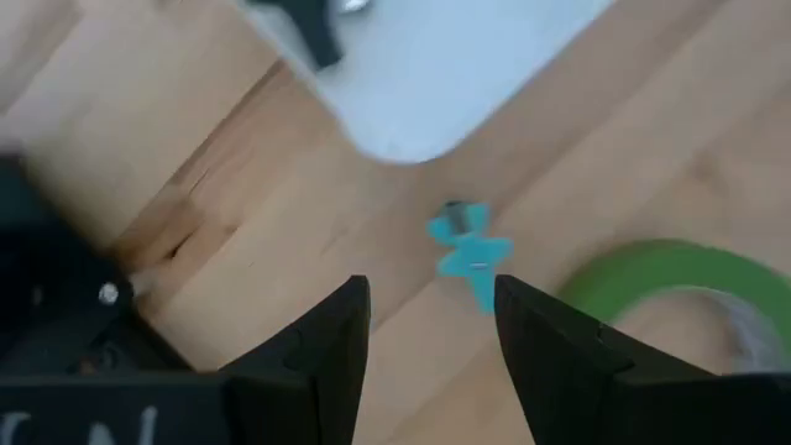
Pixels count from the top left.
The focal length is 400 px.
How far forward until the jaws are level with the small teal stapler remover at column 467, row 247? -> 9.5 centimeters
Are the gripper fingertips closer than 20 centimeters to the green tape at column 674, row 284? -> yes
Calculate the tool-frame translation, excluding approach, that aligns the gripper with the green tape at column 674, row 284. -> right by 12.0 centimeters; down by 3.5 centimeters
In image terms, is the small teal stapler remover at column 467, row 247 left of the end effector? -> no
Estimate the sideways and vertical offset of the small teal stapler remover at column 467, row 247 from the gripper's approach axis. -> right by 2.5 centimeters; down by 2.6 centimeters
